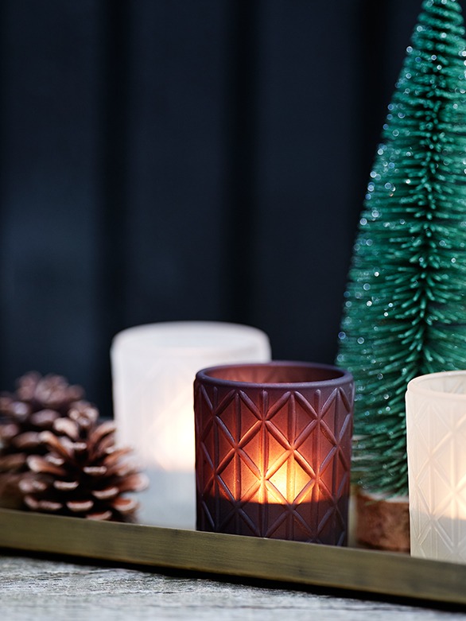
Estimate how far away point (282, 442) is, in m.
0.95
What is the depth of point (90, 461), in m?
1.02
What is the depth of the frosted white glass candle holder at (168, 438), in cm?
106.4
